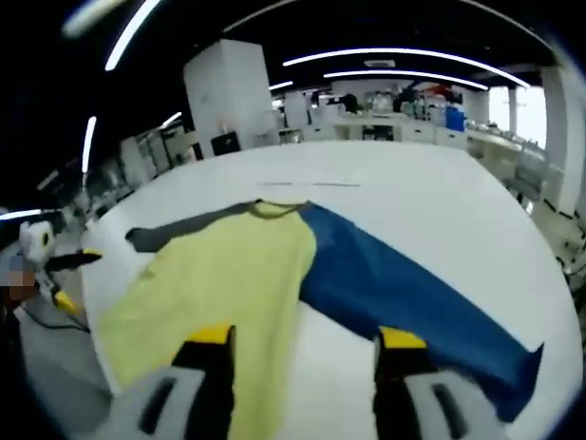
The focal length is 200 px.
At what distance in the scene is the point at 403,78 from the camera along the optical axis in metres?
4.301

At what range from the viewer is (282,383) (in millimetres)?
126

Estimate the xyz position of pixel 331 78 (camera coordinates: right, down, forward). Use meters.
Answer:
(1.180, -4.618, 5.165)

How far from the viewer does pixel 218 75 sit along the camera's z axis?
225.0cm

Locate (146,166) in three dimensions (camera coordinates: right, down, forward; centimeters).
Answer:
(-427.7, -164.9, 453.5)

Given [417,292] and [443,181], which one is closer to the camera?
[417,292]

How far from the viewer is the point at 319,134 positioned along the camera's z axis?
2259 mm

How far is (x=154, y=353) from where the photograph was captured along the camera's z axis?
155mm

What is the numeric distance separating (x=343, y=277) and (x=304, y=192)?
280 mm

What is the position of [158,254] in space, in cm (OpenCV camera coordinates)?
(-26.2, 6.0, 31.7)

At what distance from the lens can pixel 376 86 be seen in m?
4.818

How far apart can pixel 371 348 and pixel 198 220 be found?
43.7 centimetres

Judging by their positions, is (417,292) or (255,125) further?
(255,125)

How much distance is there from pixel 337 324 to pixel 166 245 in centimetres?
33.8

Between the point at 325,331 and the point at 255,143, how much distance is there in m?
3.094

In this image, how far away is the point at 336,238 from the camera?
0.280 m

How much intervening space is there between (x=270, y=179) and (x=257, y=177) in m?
0.070

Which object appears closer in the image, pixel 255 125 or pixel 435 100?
pixel 255 125

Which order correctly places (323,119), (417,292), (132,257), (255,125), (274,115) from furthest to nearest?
(255,125)
(274,115)
(323,119)
(132,257)
(417,292)

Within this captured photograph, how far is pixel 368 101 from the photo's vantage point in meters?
5.089

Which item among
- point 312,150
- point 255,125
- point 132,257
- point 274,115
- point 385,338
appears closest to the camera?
point 385,338

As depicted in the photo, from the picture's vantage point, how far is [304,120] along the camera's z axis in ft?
7.585

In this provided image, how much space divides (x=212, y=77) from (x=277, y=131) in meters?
1.451
